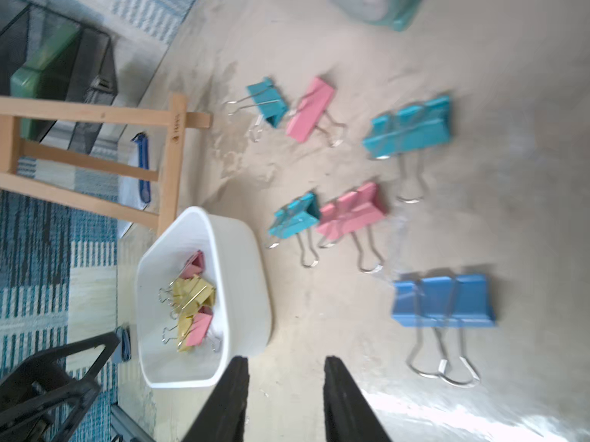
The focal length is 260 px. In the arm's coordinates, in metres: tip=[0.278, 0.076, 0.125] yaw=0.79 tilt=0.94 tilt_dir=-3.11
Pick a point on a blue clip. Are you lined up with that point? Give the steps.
Blue clip: pixel (443, 299)
Spot straight below the gripper: (400, 326)
Gap right in the image ≈ 0.026 m
Gap up in the image ≈ 0.018 m
Image right, in the arm's axes = (cos(yaw), sin(yaw)) = (cos(0.79), sin(0.79)) = (0.704, 0.710)
Image up, in the arm's axes = (-sin(yaw), cos(yaw)) = (-0.710, 0.704)
Move = gap right × image right + gap up × image up = 0.026 × (0.704, 0.710) + 0.018 × (-0.710, 0.704) = (0.006, 0.031) m
Goal = tip + move = (0.278, 0.076) + (0.006, 0.031) = (0.284, 0.107) m
Distance to move = √(0.006² + 0.031²) = 0.032 m
Lined up (within 0.02 m)? 0.032 ≥ 0.02, so no
